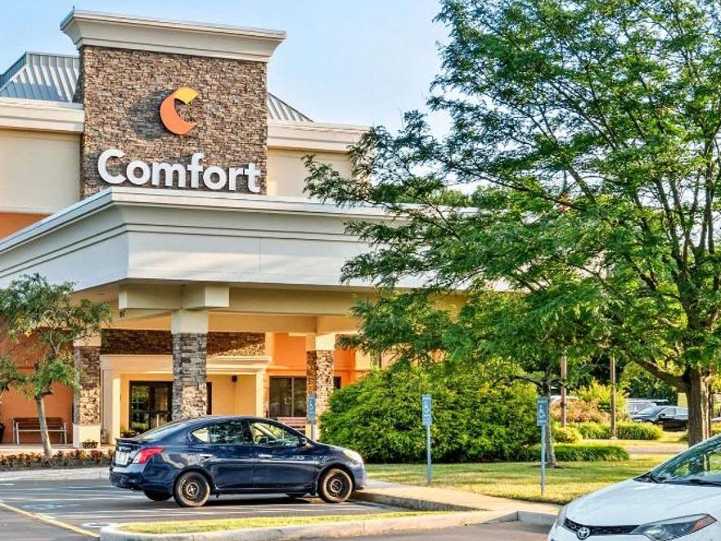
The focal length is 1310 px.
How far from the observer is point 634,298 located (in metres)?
19.9

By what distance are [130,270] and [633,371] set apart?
11.3 metres

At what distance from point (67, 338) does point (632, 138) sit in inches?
698

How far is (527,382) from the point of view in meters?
32.8

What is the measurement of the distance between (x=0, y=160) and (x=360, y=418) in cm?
1916

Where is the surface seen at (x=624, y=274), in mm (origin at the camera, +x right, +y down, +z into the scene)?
(4001, 60, 20712)

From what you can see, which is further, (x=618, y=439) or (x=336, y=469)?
(x=618, y=439)

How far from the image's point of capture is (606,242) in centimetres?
1924

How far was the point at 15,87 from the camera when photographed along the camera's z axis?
154ft

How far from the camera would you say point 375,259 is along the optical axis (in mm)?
25168

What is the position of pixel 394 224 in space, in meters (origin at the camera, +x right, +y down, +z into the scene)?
(0.73, -1.00, 28.73)

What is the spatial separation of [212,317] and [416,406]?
807 cm

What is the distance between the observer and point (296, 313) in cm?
3604

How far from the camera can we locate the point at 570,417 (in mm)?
53346

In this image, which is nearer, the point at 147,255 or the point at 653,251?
the point at 653,251

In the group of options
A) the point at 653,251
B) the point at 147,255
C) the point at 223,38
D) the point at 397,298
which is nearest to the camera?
the point at 653,251

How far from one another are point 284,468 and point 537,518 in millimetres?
4527

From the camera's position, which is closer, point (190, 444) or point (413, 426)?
point (190, 444)

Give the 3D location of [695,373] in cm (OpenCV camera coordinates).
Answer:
(533, 166, 2187)

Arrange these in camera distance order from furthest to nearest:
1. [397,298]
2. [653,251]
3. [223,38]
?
[223,38] > [397,298] > [653,251]

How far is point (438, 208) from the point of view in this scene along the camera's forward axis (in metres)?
24.3

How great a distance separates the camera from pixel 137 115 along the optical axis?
42226 mm

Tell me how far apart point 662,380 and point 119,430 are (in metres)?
21.3
